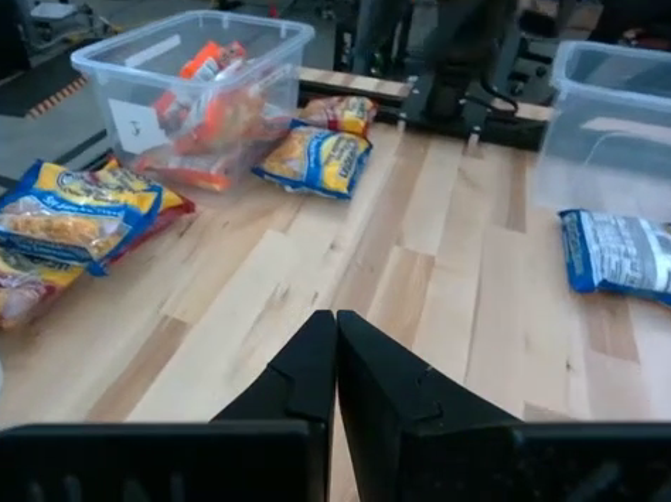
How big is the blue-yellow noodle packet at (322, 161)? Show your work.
True span ≈ 12.1 cm
Endpoints: (271, 153), (363, 169)
Span in pixels = sqrt((363 - 271)^2 + (169 - 153)^2) = 93 px
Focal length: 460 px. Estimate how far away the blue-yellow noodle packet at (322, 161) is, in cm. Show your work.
Distance = focal length * true span / span in pixels = 460 * 12.1 / 93 = 59.8 cm
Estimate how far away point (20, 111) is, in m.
3.070
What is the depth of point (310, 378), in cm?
7.0
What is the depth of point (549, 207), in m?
0.572
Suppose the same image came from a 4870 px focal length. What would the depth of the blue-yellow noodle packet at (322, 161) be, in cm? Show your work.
Distance = focal length * true span / span in pixels = 4870 * 12.1 / 93 = 633.6 cm
